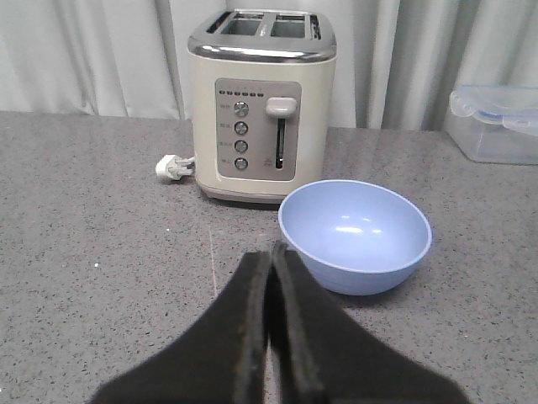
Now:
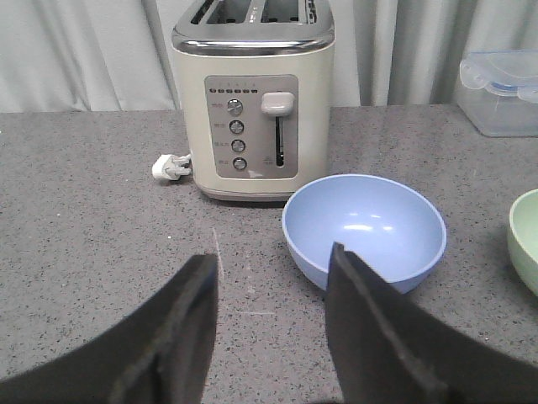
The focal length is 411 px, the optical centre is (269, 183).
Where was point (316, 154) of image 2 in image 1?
[313, 160]
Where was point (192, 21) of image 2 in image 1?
[207, 30]
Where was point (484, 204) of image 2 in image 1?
[468, 220]
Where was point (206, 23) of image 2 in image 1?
[220, 34]
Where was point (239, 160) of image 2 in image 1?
[240, 160]
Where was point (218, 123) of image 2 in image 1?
[224, 123]
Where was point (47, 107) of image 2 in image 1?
[56, 108]
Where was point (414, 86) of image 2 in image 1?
[407, 113]
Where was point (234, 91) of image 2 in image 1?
[241, 94]
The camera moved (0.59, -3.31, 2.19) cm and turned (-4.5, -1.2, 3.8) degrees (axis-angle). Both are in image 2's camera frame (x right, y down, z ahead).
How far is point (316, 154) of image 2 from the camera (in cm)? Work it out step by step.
Same point in image 1: (313, 160)
Lens distortion: small
Without the rotation = (313, 160) rotated by (4.5, 1.2, -3.8) degrees = (319, 124)
Parallax in y = 124 - 154 = -30 px
Pixels from centre = 124 - 183 = -59 px
Depth = (focal length × move down - pixels from centre × move ahead) / parallax = (411 × (-3.31) - (-59) × 2.19) / (-30) = (-1360.41 - (-129.21)) / (-30) = -1231.2 / (-30) = 41.0 cm
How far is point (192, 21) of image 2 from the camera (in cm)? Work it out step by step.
Same point in image 1: (207, 30)
Lens distortion: small
Without the rotation = (207, 30) rotated by (4.5, 1.2, -3.8) degrees = (203, -3)
Parallax in y = -3 - 21 = -24 px
Pixels from centre = -3 - 183 = -186 px
Depth = (focal length × move down - pixels from centre × move ahead) / parallax = (411 × (-3.31) - (-186) × 2.19) / (-24) = (-1360.41 - (-407.34)) / (-24) = -953.07 / (-24) = 39.7 cm
